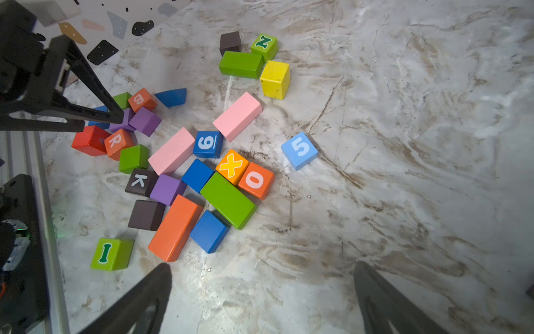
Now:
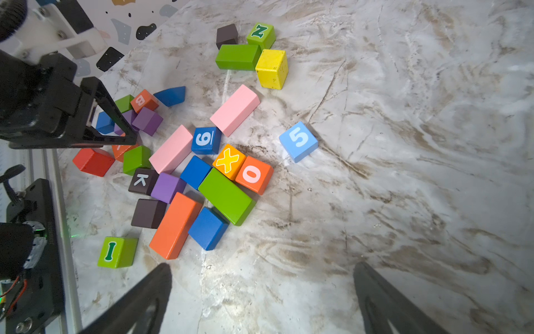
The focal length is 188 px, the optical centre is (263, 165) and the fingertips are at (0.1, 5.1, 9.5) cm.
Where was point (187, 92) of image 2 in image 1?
[188, 94]
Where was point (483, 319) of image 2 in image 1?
[459, 316]
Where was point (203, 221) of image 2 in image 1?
[205, 224]
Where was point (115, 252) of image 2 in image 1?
[111, 254]
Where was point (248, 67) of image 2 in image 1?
[251, 75]
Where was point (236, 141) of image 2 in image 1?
[238, 146]
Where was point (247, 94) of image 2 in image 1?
[251, 101]
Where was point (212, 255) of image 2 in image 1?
[212, 258]
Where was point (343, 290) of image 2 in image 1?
[338, 291]
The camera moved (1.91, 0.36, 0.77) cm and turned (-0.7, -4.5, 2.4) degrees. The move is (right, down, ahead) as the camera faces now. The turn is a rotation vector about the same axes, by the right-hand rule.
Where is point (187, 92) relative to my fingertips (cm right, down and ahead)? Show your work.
Match in image 1: (188, 94)
Lens distortion: small
Corrected for the turn = (188, 94) rotated by (0.7, 4.5, -2.4) degrees = (201, 96)
Parallax in x = 201 - 187 = 14 px
Pixels from centre = 201 - 263 = -62 px
Depth = (focal length * move right - pixels from centre * move ahead) / parallax = (188 * 1.91 - (-62) * 0.77) / 14 = (359.08 - (-47.74)) / 14 = 406.82 / 14 = 29.1 cm
Right of the camera ~ -11.7 cm
Down from the camera ~ -10.6 cm
From the fingertips = (right, down, depth) - fingertips = (-11.7, -10.6, 29.1) - (0.1, 5.1, 9.5) = (-11.8, -15.7, 19.6) cm
Would closing now pinch that exact spot? no
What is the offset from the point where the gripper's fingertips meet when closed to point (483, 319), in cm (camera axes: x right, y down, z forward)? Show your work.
Match in image 1: (459, 316)
Lens distortion: small
Corrected for the turn = (459, 316) rotated by (0.7, 4.5, -2.4) degrees = (497, 317)
Parallax in x = 497 - 483 = 14 px
Pixels from centre = 497 - 263 = 234 px
Depth = (focal length * move right - pixels from centre * move ahead) / parallax = (188 * 1.91 - 234 * 0.77) / 14 = (359.08 - 180.18) / 14 = 178.9 / 14 = 12.8 cm
Right of the camera ~ 15.1 cm
Down from the camera ~ 9.8 cm
From the fingertips = (right, down, depth) - fingertips = (15.1, 9.8, 12.8) - (0.1, 5.1, 9.5) = (15.0, 4.7, 3.3) cm
Would closing now pinch that exact spot? no
